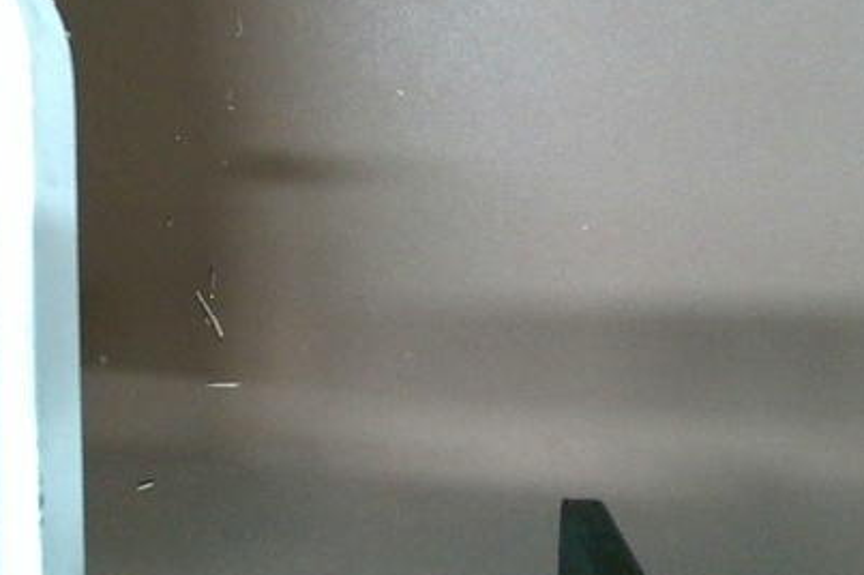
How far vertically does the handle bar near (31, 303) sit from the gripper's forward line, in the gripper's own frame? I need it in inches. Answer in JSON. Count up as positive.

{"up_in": 2.1}

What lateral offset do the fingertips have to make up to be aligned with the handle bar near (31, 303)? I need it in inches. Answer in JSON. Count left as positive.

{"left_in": 1.4}

